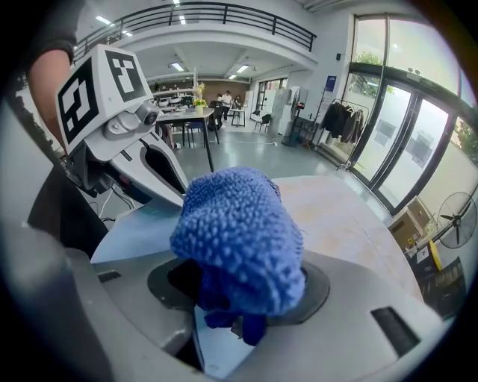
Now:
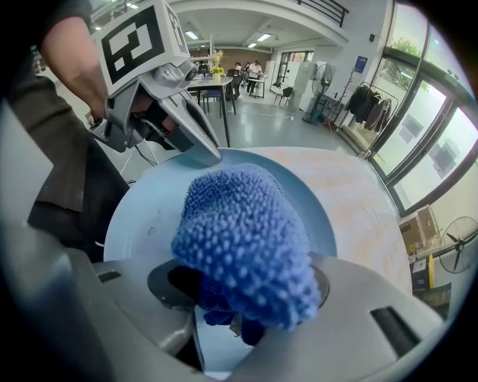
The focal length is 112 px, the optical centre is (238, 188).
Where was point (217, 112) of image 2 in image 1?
[201, 142]
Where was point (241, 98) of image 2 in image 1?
[224, 127]
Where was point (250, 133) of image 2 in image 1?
[234, 161]
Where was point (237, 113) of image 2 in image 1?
[220, 143]
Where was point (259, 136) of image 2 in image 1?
[243, 162]
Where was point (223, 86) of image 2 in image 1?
[205, 118]
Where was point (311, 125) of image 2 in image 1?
[290, 148]
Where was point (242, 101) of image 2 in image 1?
[224, 130]
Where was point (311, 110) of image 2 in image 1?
[289, 133]
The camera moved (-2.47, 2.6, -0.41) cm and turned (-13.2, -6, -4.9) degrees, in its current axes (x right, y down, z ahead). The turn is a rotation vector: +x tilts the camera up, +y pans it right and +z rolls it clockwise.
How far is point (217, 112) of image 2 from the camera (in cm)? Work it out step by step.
Same point in image 1: (201, 142)
Lens distortion: too large to triangulate
Estimated depth ≈ 202.7 cm
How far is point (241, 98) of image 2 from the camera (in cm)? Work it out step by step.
Same point in image 1: (224, 127)
Lens distortion: too large to triangulate
Estimated depth ≈ 294.0 cm
